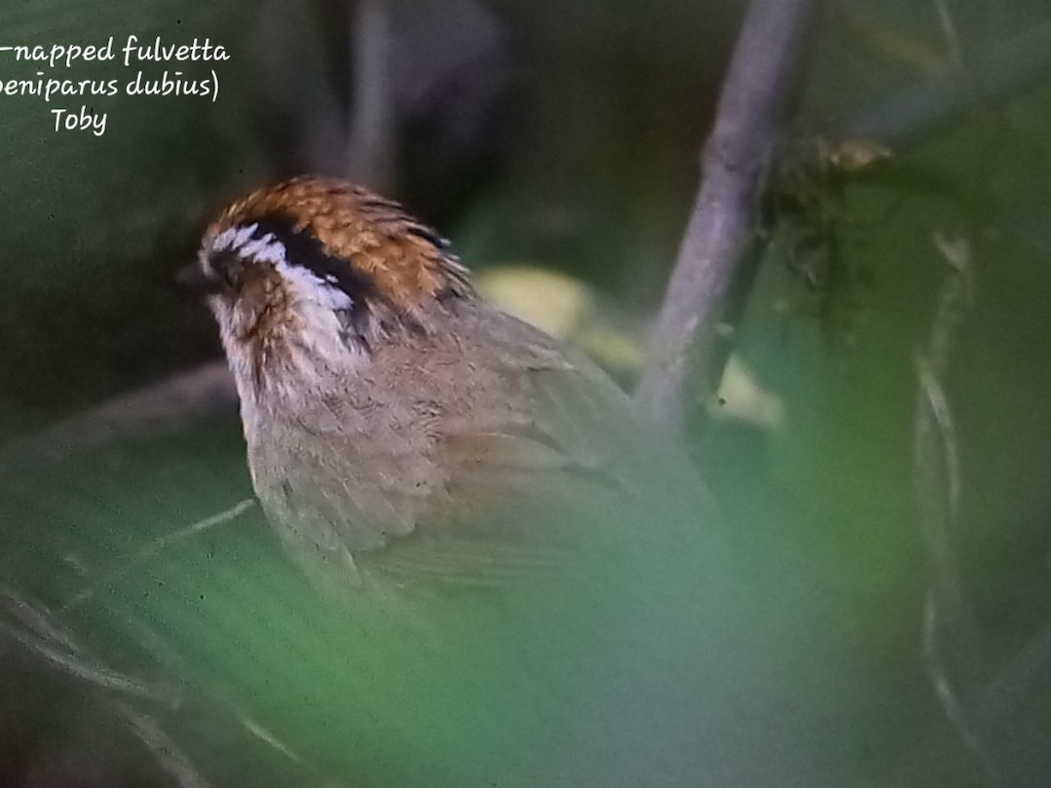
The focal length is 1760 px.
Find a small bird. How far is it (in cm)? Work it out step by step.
Location: (415, 404)
Edges: (205, 240), (685, 542)
Size in the image = sqrt((685 - 205)^2 + (542 - 240)^2) = 567 px
True size: about 7.0 cm
Distance = focal length * true size / size in the image = 1760 * 7.0 / 567 = 21.7 cm
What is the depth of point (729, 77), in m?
0.204
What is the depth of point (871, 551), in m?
0.204
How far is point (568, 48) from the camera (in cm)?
20.6
